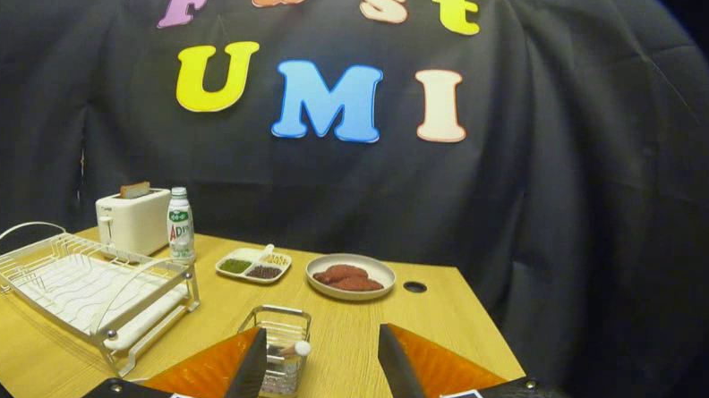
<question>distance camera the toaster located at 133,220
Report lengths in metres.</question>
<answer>It's about 0.518 m away.</answer>
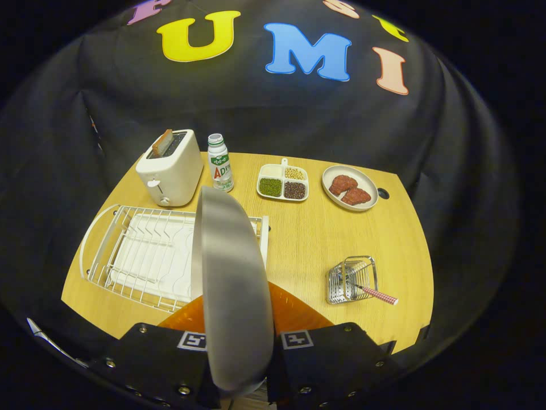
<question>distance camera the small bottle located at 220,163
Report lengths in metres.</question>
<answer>It's about 0.449 m away.</answer>
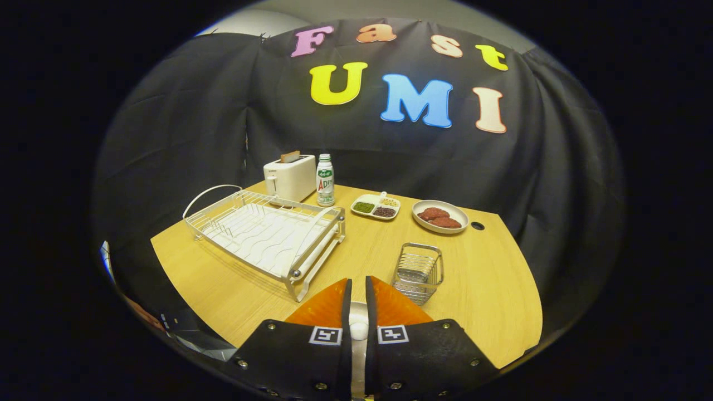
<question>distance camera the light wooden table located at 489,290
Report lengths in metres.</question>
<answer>It's about 0.286 m away.</answer>
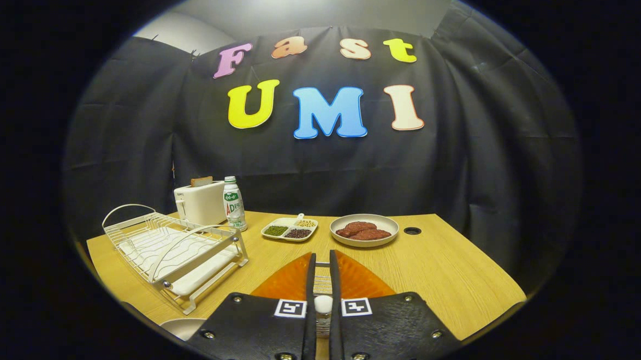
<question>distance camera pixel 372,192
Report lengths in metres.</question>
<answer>It's about 0.802 m away.</answer>
